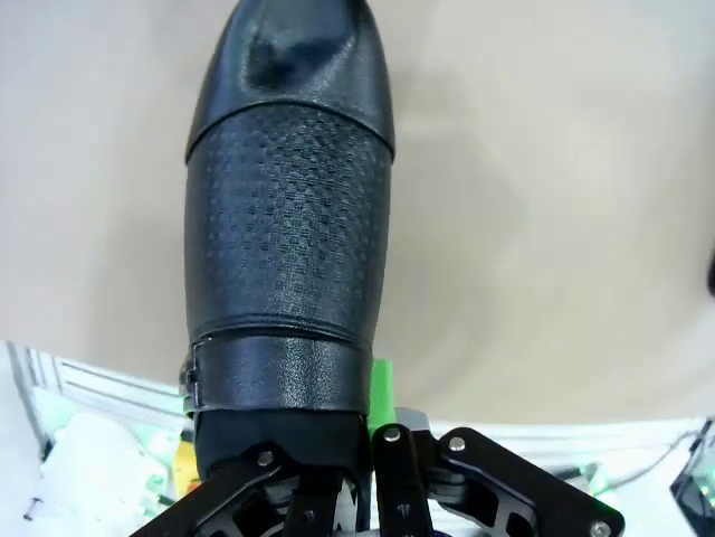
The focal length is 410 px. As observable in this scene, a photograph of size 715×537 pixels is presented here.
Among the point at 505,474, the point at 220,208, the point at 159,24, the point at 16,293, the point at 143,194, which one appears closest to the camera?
the point at 505,474

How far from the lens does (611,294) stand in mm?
242

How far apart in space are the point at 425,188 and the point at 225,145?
0.12m

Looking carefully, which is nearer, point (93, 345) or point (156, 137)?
point (156, 137)

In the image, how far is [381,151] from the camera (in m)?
0.13

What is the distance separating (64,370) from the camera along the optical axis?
16.67 inches

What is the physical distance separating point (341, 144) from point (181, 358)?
7.84 inches

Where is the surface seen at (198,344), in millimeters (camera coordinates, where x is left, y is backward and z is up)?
(49, -116, -21)

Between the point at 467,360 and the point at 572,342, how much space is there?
0.08m

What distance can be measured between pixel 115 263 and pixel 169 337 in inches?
2.36

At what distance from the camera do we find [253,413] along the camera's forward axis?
10.8 cm

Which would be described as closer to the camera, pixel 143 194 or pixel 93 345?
pixel 143 194

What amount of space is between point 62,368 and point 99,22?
0.44m

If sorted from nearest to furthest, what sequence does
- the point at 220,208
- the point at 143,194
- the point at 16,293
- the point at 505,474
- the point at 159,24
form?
1. the point at 505,474
2. the point at 220,208
3. the point at 159,24
4. the point at 143,194
5. the point at 16,293

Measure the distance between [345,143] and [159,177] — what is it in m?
0.14

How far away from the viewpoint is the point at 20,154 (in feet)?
0.64

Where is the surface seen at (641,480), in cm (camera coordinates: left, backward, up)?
(-44.7, -47.1, -32.5)

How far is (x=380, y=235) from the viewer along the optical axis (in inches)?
5.14

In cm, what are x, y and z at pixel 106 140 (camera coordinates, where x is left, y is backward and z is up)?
(14.8, -19.8, 7.9)

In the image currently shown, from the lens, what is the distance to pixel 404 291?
0.24 metres

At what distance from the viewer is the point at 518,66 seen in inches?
7.39

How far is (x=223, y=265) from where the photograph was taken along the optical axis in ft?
0.37

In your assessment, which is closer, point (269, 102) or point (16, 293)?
point (269, 102)
